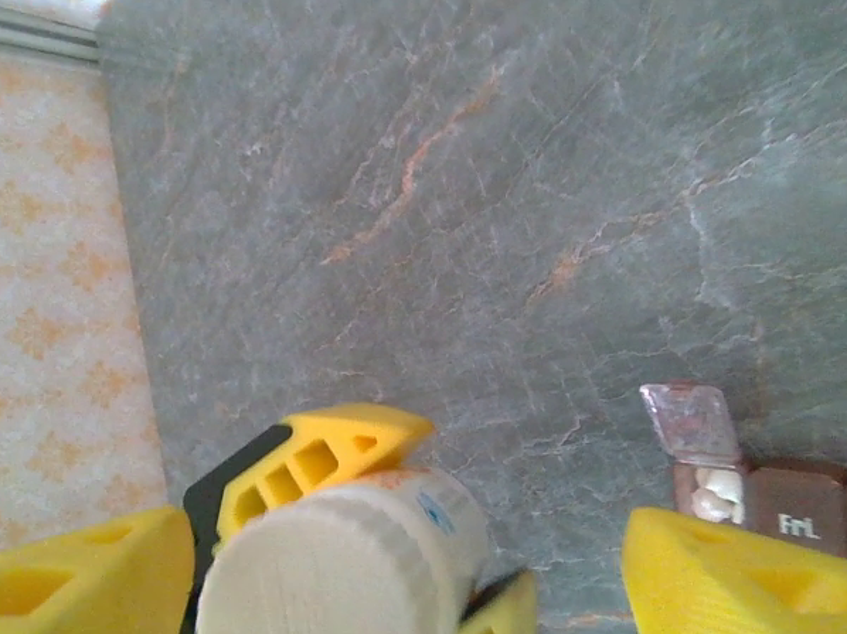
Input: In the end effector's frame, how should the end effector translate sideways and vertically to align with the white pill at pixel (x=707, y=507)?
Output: right by 119 millimeters, then down by 87 millimeters
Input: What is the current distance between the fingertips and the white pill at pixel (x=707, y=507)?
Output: around 176 millimeters
